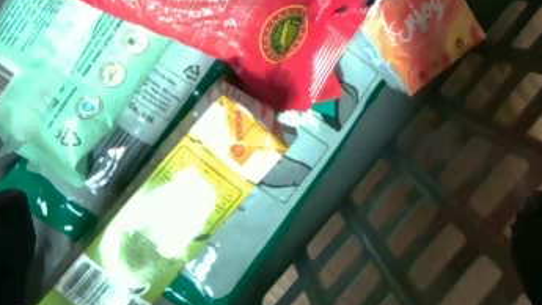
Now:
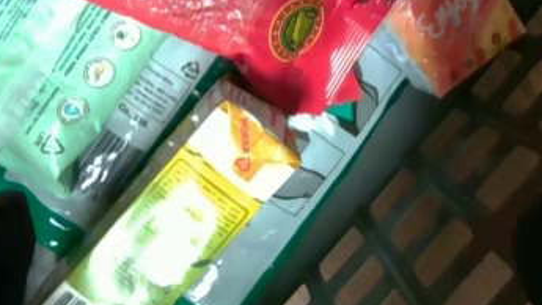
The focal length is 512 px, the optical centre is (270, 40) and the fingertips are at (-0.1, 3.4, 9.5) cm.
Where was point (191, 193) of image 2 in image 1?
[193, 176]
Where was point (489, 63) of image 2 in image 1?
[455, 65]
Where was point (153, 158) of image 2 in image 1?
[158, 150]
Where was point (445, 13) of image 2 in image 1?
[413, 20]
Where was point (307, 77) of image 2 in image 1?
[293, 77]
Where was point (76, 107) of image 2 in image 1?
[92, 104]
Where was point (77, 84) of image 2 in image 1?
[93, 84]
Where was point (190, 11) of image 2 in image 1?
[192, 20]
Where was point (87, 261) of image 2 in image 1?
[101, 237]
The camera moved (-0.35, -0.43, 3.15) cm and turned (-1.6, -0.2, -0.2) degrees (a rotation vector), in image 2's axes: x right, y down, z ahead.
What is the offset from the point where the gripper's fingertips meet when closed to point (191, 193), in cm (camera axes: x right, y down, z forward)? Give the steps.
In image 1: (193, 176)
Lens distortion: small
Corrected for the turn = (193, 176) rotated by (1.6, 0.2, 0.2) degrees = (195, 160)
Parallax in y = 160 − 193 = -33 px
Pixels from centre = 160 − 40 = 120 px
Depth = (focal length × move down − pixels from centre × move ahead) / parallax = (512 × (-0.43) − 120 × 3.15) / (-33) = (-220.16 − 378) / (-33) = -598.16 / (-33) = 18.1 cm
Right of the camera = (x − centre x) × depth / focal length = (191 − 270) × 18.1 / 512 = -2.8 cm
Down from the camera = (y − centre y) × depth / focal length = (193 − 40) × 18.1 / 512 = 5.4 cm
Offset = (right, down, depth) − fingertips = (-2.8, 5.4, 18.1) − (-0.1, 3.4, 9.5) = (-2.7, 2.0, 8.6) cm
Is that point where the fingertips would close? no
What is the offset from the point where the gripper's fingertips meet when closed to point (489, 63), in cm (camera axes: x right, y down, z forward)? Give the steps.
In image 1: (455, 65)
Lens distortion: small
Corrected for the turn = (455, 65) rotated by (1.6, 0.2, 0.2) degrees = (457, 51)
Parallax in x = 457 − 489 = -32 px
Pixels from centre = 457 − 270 = 187 px
Depth = (focal length × move right − pixels from centre × move ahead) / parallax = (512 × (-0.35) − 187 × 3.15) / (-32) = (-179.2 − 589.05) / (-32) = -768.25 / (-32) = 24.0 cm
Right of the camera = (x − centre x) × depth / focal length = (489 − 270) × 24.0 / 512 = 10.3 cm
Down from the camera = (y − centre y) × depth / focal length = (63 − 40) × 24.0 / 512 = 1.1 cm
Offset = (right, down, depth) − fingertips = (10.3, 1.1, 24.0) − (-0.1, 3.4, 9.5) = (10.4, -2.3, 14.5) cm
Is that point where the fingertips would close? no
